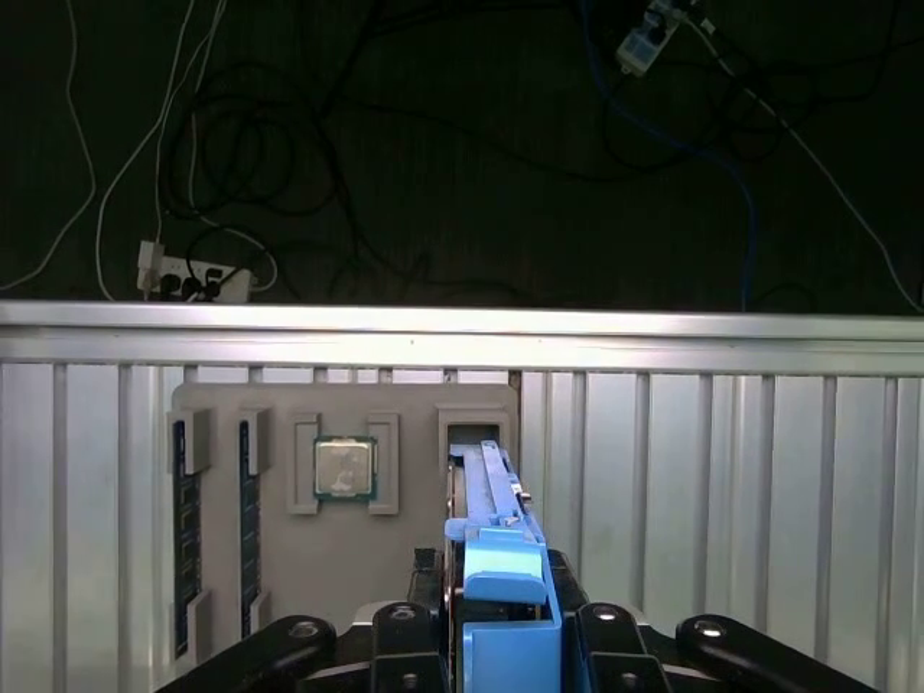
Q1. To grasp the processor chip seen at (x=344, y=461), what opening width is needed?
A1. ~3.4 centimeters.

